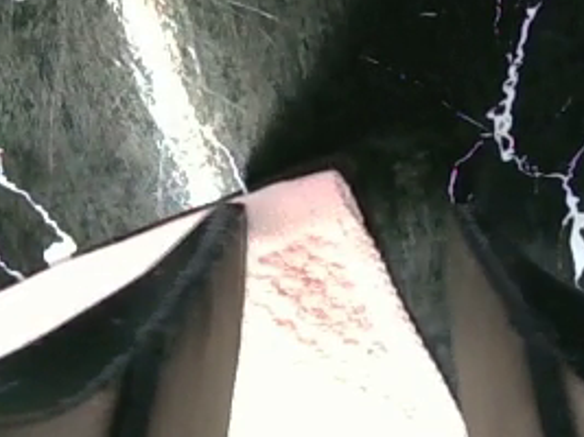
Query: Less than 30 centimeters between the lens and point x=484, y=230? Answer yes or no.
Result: yes
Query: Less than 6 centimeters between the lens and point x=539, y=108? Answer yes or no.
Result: no
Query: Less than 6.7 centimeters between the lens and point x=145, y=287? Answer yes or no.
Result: no
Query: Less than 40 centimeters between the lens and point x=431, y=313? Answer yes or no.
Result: yes
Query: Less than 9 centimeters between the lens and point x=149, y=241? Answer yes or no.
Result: no
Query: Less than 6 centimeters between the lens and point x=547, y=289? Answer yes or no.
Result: no
